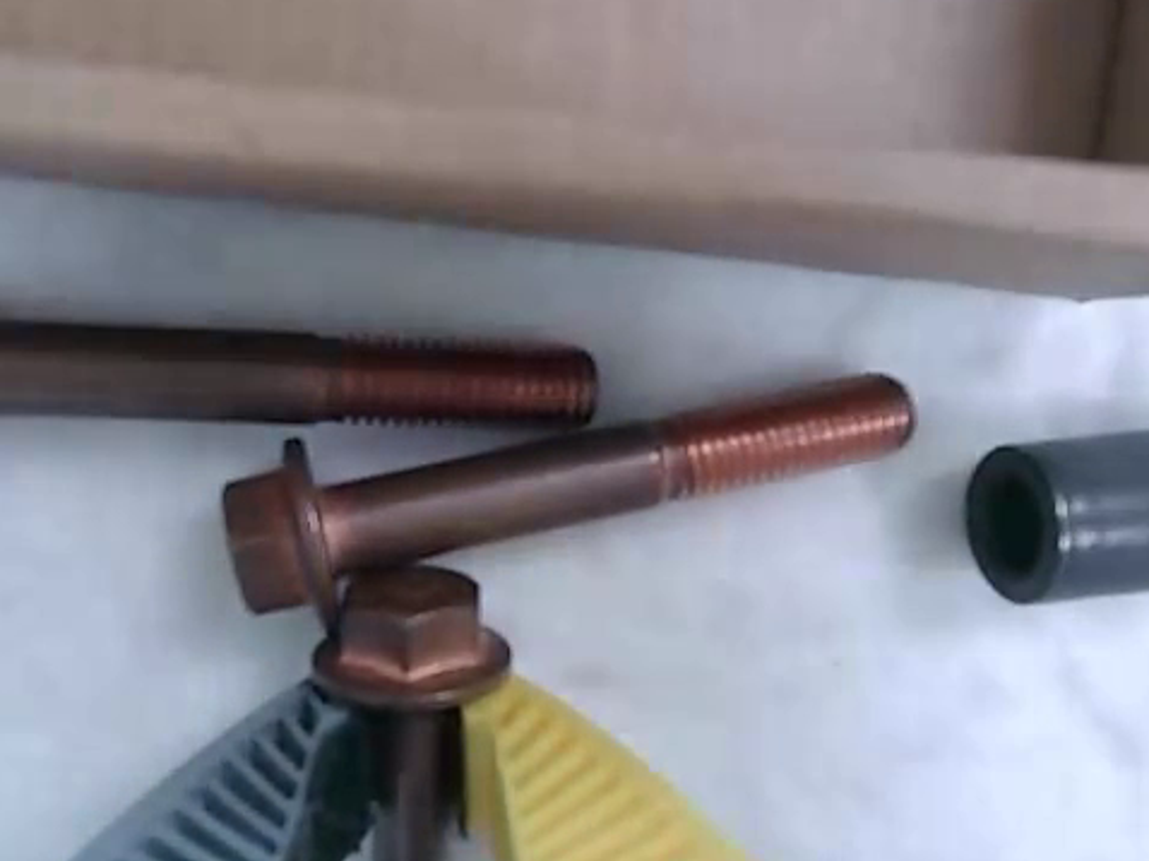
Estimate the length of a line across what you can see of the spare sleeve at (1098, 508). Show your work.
True span: about 1.9 cm
Edge pixels: (1090, 435), (1108, 596)
Span in pixels = sqrt((1108 - 1090)^2 + (596 - 435)^2) = 162 px
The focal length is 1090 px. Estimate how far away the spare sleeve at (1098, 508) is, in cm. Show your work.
Distance = focal length * true span / span in pixels = 1090 * 1.9 / 162 = 12.8 cm
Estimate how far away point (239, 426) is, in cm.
13.1
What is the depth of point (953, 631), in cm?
14.1
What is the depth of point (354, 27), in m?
0.128
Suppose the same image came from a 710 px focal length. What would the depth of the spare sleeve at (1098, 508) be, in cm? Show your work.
Distance = focal length * true span / span in pixels = 710 * 1.9 / 162 = 8.3 cm
